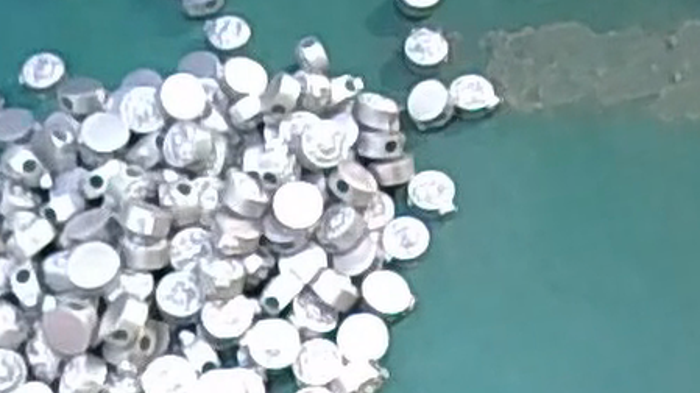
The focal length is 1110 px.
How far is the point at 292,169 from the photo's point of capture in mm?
313

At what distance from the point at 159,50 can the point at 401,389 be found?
141 millimetres

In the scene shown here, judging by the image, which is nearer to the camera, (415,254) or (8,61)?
(415,254)

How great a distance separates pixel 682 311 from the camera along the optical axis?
307mm

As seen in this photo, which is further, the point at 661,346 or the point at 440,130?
the point at 440,130

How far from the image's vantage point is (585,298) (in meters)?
0.309

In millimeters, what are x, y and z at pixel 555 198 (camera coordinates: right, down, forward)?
(61, 1, 328)

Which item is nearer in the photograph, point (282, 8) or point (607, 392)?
point (607, 392)

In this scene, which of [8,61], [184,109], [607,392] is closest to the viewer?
[607,392]

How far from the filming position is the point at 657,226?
1.054 ft

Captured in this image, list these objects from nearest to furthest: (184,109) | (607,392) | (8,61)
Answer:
(607,392) → (184,109) → (8,61)

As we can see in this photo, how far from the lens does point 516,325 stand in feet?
1.000

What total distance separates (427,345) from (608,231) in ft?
0.212

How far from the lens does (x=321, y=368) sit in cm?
29.6

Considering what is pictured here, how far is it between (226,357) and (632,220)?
0.123 meters

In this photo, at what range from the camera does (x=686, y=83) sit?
0.350m

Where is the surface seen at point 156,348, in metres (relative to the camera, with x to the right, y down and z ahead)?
(-0.051, 0.040, 0.296)

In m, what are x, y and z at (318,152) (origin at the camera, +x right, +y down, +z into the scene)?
(-0.009, -0.012, 0.314)

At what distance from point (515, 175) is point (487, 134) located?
0.017 m

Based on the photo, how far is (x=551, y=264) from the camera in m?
0.316

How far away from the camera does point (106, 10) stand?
37.7 cm

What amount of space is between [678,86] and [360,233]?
0.117 m

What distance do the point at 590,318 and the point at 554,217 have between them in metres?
0.034
